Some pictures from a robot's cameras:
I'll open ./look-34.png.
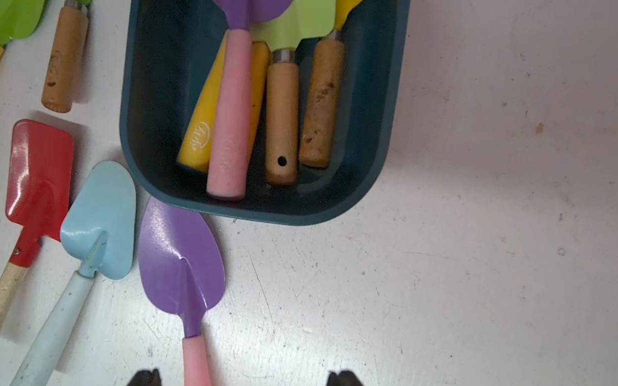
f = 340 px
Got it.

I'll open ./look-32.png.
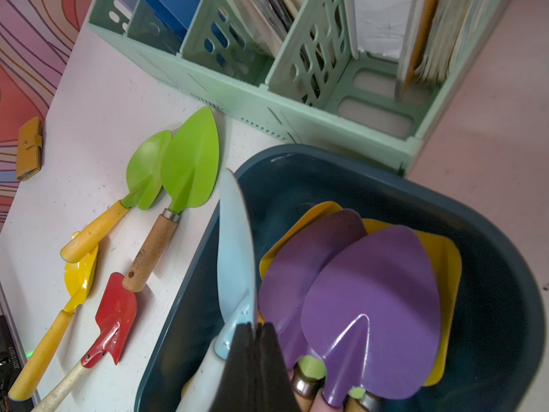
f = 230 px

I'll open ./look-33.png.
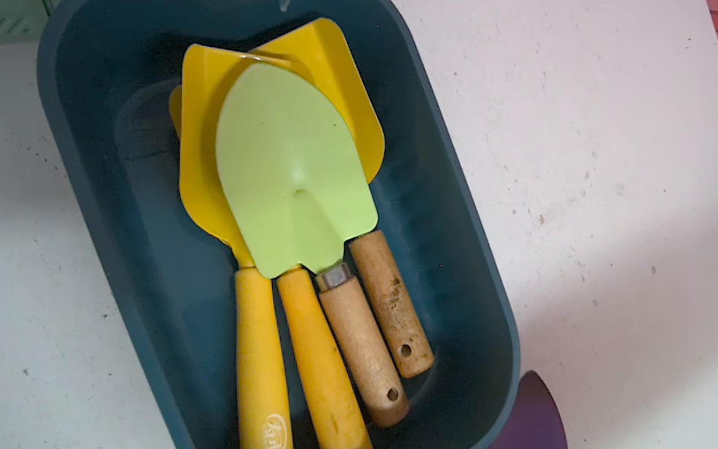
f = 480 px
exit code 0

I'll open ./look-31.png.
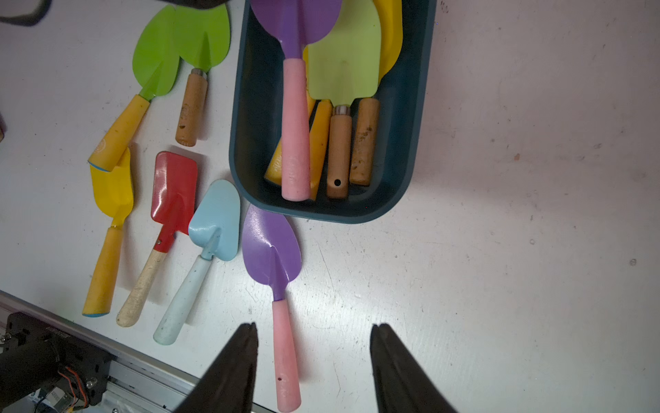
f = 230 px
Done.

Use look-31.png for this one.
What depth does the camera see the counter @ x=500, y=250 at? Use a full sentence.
The distance from the camera to the counter @ x=500, y=250 is 23.0 cm.
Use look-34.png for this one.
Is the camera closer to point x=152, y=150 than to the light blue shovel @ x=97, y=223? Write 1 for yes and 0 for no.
1
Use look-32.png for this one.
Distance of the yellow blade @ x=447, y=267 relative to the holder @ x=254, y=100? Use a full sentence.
The direct distance between the holder @ x=254, y=100 and the yellow blade @ x=447, y=267 works out to 13.7 cm.
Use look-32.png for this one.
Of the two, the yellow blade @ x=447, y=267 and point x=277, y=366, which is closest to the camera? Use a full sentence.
From the camera's viewpoint, the closer of the yellow blade @ x=447, y=267 and point x=277, y=366 is point x=277, y=366.
